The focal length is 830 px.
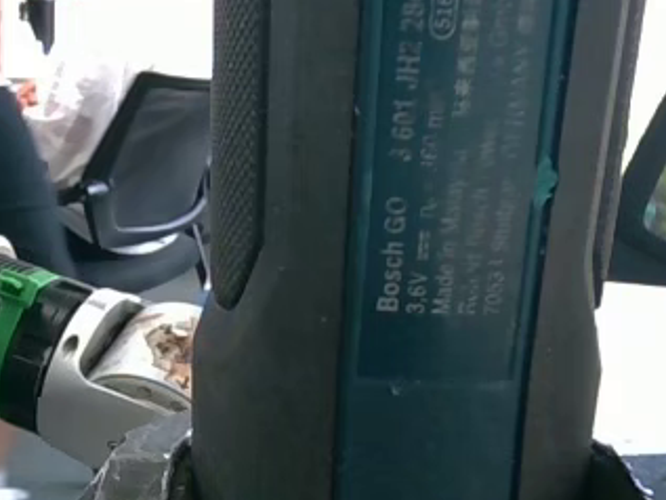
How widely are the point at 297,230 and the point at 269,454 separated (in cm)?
1.9

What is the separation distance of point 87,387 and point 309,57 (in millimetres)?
221

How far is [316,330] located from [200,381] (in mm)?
14

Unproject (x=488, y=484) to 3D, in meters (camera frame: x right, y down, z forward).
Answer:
(0.013, 0.019, 0.066)

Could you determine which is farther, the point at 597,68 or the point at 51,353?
the point at 51,353

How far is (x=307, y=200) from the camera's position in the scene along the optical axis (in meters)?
0.06

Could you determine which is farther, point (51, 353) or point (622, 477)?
point (51, 353)

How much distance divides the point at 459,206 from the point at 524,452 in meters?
0.02

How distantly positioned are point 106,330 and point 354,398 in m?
0.22

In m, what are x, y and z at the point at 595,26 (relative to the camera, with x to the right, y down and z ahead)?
(0.020, -0.016, 0.063)

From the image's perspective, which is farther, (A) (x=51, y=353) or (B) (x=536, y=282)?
(A) (x=51, y=353)

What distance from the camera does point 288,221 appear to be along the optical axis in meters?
0.06

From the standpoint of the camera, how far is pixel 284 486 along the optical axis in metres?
0.07

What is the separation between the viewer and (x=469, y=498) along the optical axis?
66 mm

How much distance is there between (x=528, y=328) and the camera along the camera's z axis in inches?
2.54

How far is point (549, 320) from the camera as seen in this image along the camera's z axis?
2.57 inches

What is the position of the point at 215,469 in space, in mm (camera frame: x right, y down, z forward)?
(-10, 19, 71)

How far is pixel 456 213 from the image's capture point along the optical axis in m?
0.06

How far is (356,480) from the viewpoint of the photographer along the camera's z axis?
0.07 meters

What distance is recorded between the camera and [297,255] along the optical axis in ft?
0.21

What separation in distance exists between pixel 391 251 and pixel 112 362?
0.22 m
